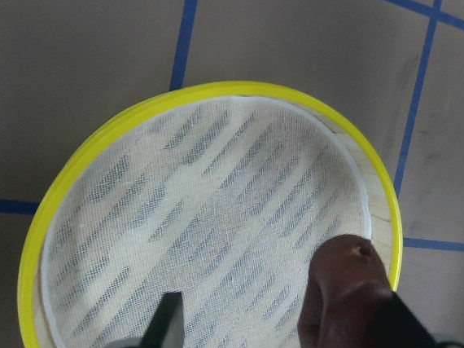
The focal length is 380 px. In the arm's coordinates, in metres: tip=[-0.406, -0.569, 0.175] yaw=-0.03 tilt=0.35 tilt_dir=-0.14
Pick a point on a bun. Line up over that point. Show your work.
Bun: at (343, 295)
Spot straight below the gripper: (221, 242)
Error right in the image ≈ 0.010 m
Error up in the image ≈ 0.017 m, after correcting for the viewing angle (in raw pixels, the point is below the landing spot)
Image right, in the arm's axes = (cos(yaw), sin(yaw)) = (cos(-0.03), sin(-0.03)) = (1.000, -0.030)
Image up, in the arm's axes = (-sin(yaw), cos(yaw)) = (0.030, 1.000)
Move = error right * image right + error up * image up = 0.010 * (1.000, -0.030) + 0.017 * (0.030, 1.000) = (0.011, 0.017) m
Goal = tip + move = (-0.406, -0.569) + (0.011, 0.017) = (-0.395, -0.552) m
Distance to move = sqrt(0.011^2 + 0.017^2) = 0.02025 m
Lined up before the move (within 0.02 m)? 0.02025 >= 0.02, so no
